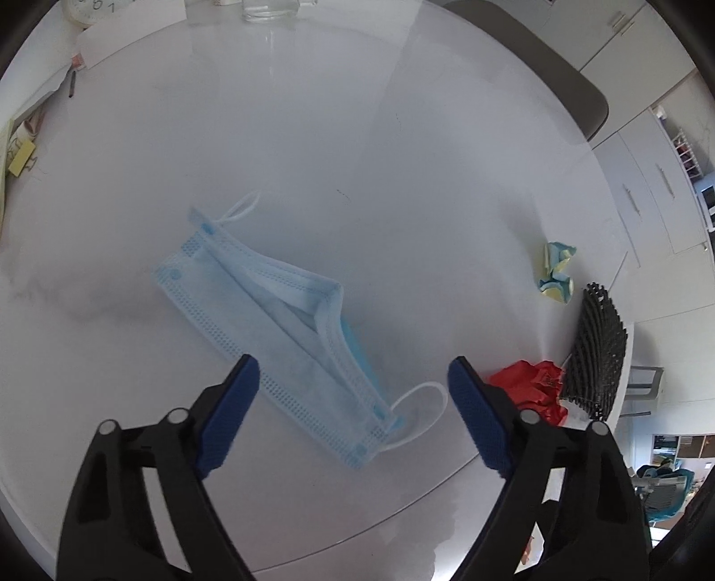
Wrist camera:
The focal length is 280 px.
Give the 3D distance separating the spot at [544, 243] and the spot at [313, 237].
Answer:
8.6 inches
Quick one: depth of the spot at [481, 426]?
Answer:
3.0 inches
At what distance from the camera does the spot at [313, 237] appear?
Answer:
6.9 inches
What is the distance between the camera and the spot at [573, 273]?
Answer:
8.9 inches
